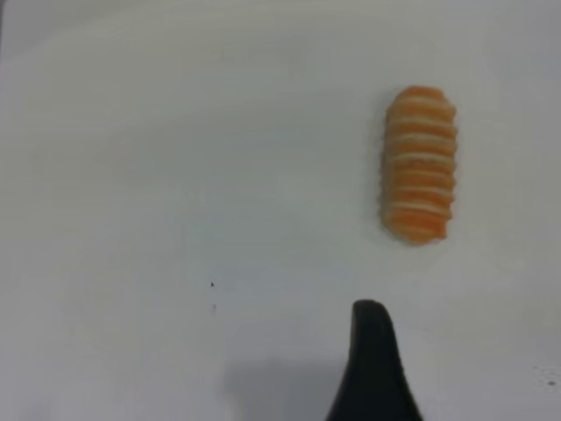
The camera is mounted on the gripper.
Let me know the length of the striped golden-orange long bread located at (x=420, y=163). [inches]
5.9 inches.
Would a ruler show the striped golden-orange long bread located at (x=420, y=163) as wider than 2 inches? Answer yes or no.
Yes.
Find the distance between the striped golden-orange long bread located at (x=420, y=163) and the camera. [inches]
18.5 inches.
